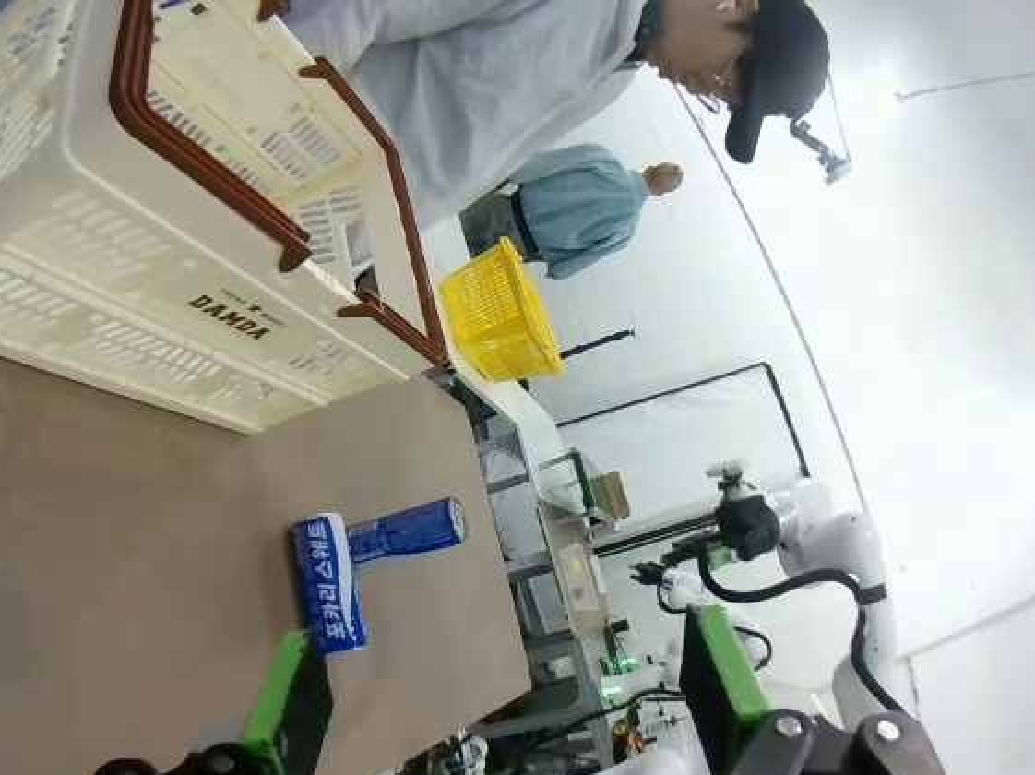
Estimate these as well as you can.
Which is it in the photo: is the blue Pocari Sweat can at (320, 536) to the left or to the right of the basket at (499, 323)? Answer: left
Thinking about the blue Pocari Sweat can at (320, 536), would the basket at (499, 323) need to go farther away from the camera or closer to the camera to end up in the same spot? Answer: closer
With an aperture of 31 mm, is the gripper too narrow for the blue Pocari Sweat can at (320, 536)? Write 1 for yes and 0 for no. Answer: 1
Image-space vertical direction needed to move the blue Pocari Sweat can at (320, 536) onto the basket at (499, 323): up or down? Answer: up
